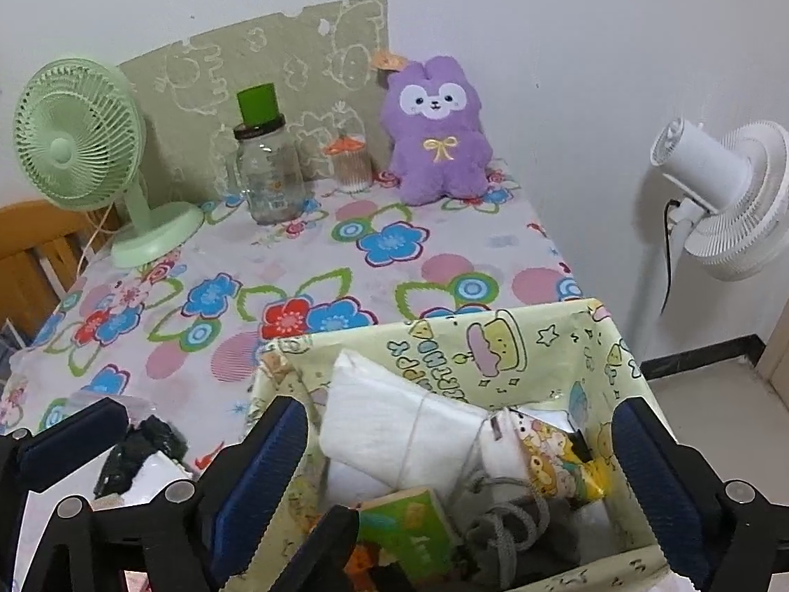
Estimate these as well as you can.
<question>To sit in the horizontal centre of the image, should the pale patterned fabric bin seen at (565, 354) move right or left?
[a] left
[b] right</question>
<answer>a</answer>
<question>Is the purple plush toy seen at (440, 155) broader than 0.055 m?
[a] No
[b] Yes</question>
<answer>b</answer>
<question>Getting the pale patterned fabric bin seen at (565, 354) to the purple plush toy seen at (440, 155) means moving it which way on screen, right or left?
[a] left
[b] right</question>
<answer>a</answer>
<question>To get to the pale patterned fabric bin seen at (565, 354), does the purple plush toy seen at (440, 155) need to travel up or down in the frame?
[a] up
[b] down</question>
<answer>b</answer>
<question>versus the pale patterned fabric bin seen at (565, 354), is the purple plush toy seen at (440, 155) farther or closer in camera depth?
[a] closer
[b] farther</question>
<answer>b</answer>
